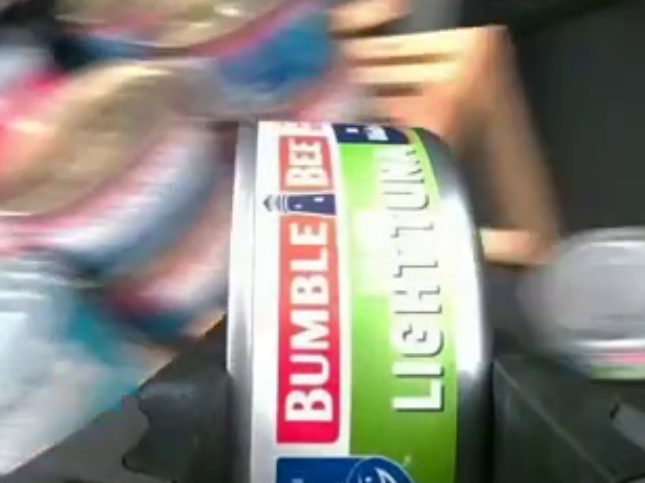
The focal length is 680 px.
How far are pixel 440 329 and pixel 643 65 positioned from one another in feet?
1.721

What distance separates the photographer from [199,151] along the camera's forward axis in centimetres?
24.9

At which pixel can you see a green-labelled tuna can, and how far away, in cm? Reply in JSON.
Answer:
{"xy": [352, 325], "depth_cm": 8.6}

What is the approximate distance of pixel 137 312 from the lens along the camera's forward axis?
0.839 feet

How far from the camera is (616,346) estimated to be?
0.347 meters

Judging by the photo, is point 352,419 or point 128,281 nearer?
point 352,419

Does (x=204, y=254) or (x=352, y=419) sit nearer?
(x=352, y=419)

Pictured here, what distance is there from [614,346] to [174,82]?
0.820ft

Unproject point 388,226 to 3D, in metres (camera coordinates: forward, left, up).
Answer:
(0.093, -0.009, 0.002)

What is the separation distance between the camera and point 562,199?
1.546 ft

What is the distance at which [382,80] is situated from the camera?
13.77 inches

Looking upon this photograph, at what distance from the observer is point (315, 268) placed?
0.089 metres

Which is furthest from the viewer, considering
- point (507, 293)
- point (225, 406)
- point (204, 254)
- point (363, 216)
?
point (507, 293)

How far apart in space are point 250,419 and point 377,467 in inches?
0.83

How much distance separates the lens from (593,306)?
1.199 ft

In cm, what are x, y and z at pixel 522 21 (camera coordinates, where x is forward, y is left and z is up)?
(63.9, -18.7, 20.7)

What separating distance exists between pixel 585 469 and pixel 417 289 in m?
0.030

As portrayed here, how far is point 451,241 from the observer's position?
94 mm
